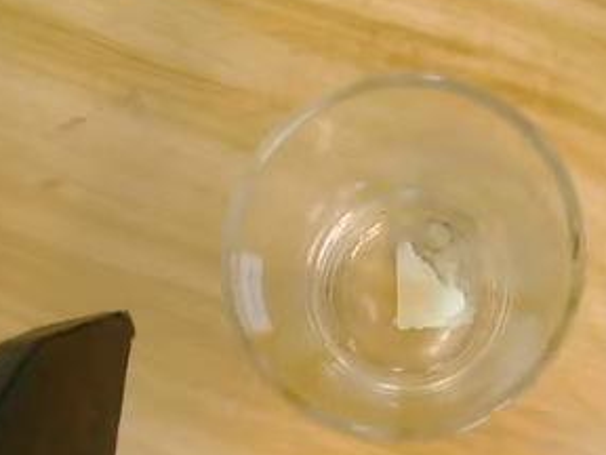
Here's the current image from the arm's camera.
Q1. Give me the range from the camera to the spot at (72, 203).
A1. 0.234 meters.

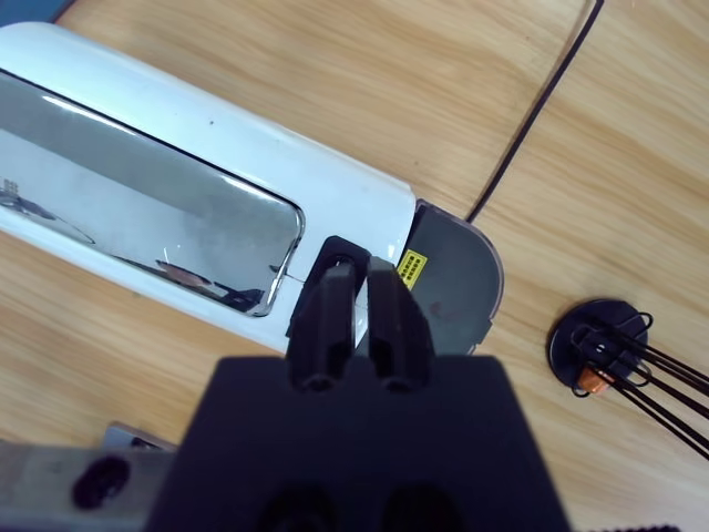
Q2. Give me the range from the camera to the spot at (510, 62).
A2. 0.306 meters.

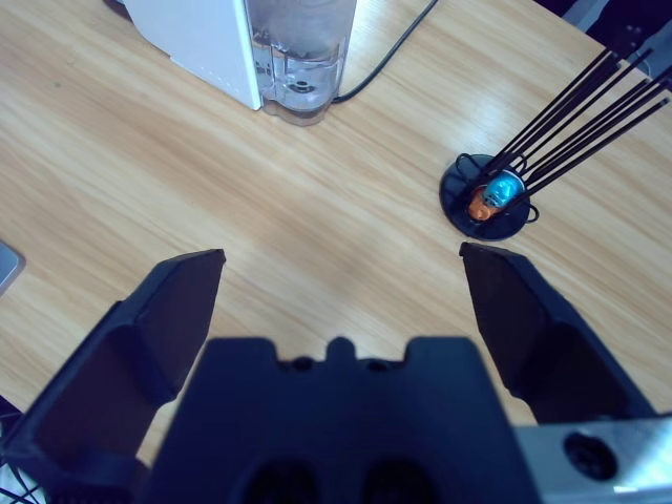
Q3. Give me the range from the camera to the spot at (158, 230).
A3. 0.322 meters.

